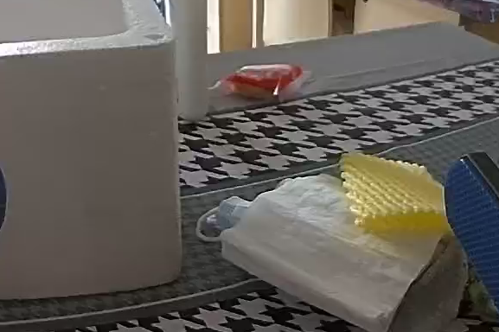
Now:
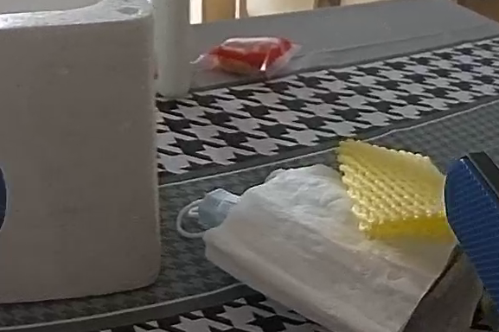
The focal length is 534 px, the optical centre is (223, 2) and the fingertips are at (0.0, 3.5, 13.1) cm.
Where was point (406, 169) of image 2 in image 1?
[401, 175]
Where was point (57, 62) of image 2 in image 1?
[90, 82]
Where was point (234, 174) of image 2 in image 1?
[249, 186]
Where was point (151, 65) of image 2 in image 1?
[174, 87]
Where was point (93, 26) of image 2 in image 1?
[123, 50]
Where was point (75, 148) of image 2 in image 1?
[108, 156]
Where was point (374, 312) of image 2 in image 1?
[369, 296]
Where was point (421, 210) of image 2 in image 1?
[409, 206]
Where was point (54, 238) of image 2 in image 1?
[85, 240]
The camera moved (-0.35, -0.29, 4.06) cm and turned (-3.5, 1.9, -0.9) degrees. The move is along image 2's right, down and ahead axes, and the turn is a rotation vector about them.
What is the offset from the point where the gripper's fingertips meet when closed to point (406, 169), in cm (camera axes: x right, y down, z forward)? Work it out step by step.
In image 1: (401, 175)
Lens distortion: large, but it has little effect on this depth
Corrected for the turn = (401, 175) rotated by (3.5, -1.9, 0.9) degrees = (376, 141)
Shift in x = 376 - 406 = -30 px
Pixels from centre = 376 - 223 = 153 px
Depth = (focal length × move right - pixels from centre × move ahead) / shift = (534 × (-0.35) - 153 × 4.06) / (-30) = (-186.9 - 621.18) / (-30) = -808.08 / (-30) = 26.9 cm
Right of the camera ≈ 9.9 cm
Down from the camera ≈ 9.1 cm
From the fingertips = (right, down, depth) - fingertips = (9.9, 9.1, 26.9) - (0.0, 3.5, 13.1) = (9.9, 5.6, 13.8) cm
Between the fingers? no
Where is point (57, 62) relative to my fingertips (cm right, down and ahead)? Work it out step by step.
In image 1: (90, 82)
Lens distortion: too large to triangulate
Depth by eye ≈ 20.2 cm
Right of the camera ≈ -6.5 cm
Down from the camera ≈ 2.4 cm
From the fingertips = (right, down, depth) - fingertips = (-6.5, 2.4, 20.2) - (0.0, 3.5, 13.1) = (-6.5, -1.1, 7.1) cm
Between the fingers? no
